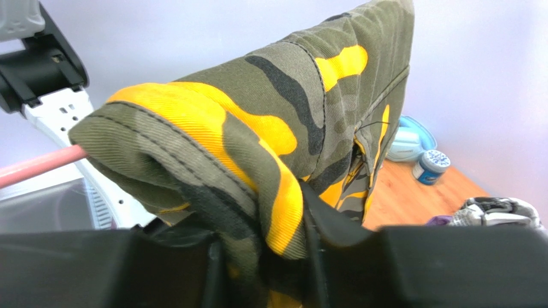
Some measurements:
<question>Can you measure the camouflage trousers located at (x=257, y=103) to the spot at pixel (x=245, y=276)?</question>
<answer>Roughly 7.3cm in a straight line.</answer>
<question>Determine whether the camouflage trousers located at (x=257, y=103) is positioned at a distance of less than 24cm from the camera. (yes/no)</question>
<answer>Yes</answer>
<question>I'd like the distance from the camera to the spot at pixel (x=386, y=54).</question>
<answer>About 20.6cm.</answer>
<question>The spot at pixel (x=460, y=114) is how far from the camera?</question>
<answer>It's 73.4cm away.</answer>
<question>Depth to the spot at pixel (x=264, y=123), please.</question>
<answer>That's 12.8cm.</answer>
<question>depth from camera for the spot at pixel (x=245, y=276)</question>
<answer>Roughly 9.4cm from the viewpoint.</answer>
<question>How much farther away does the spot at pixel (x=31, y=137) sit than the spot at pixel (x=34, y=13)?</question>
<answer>Just about 22.2cm.</answer>
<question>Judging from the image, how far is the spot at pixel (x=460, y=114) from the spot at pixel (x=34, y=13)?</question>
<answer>Straight line: 88.2cm.</answer>
